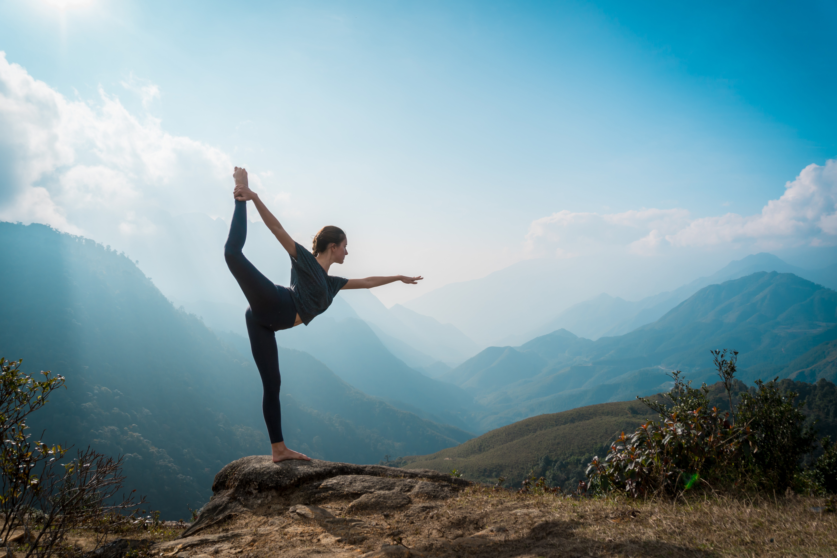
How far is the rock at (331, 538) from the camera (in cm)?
362.3
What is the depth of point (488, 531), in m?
3.588
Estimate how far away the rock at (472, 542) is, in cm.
338.5
